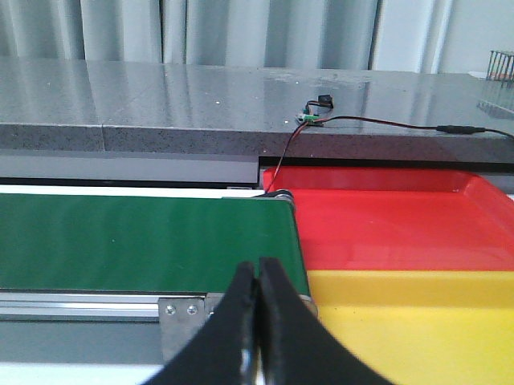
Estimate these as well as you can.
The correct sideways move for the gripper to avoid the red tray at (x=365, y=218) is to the left.
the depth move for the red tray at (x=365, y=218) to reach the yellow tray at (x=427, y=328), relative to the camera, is closer
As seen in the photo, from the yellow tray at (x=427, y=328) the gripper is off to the left.
